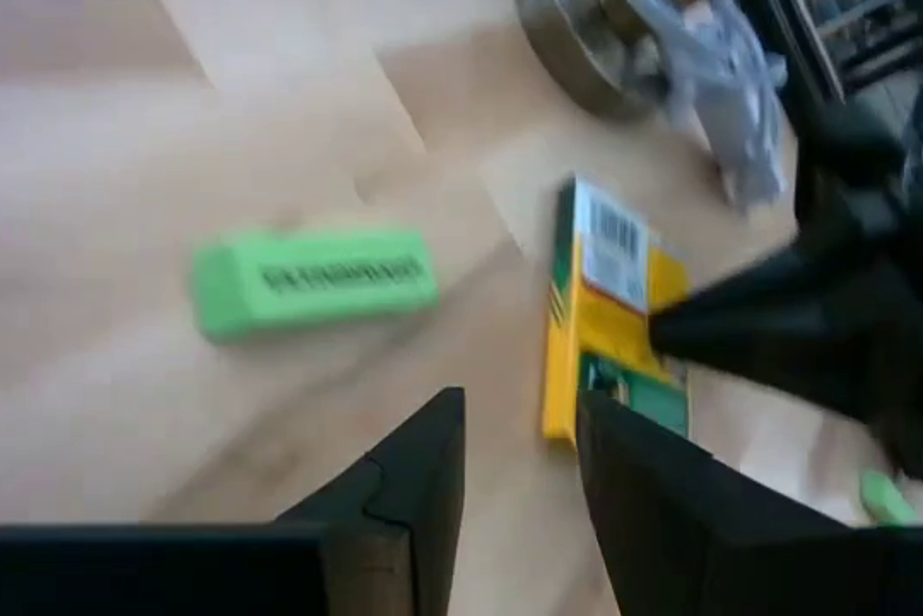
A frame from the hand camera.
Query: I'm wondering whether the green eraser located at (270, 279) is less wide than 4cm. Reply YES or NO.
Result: YES
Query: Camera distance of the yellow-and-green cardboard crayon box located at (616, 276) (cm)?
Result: ~20.3cm
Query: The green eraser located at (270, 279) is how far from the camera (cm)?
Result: ~12.3cm
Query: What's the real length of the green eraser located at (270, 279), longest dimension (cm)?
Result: ~6.0cm
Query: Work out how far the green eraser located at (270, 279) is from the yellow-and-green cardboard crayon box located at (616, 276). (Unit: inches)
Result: ~5.0in
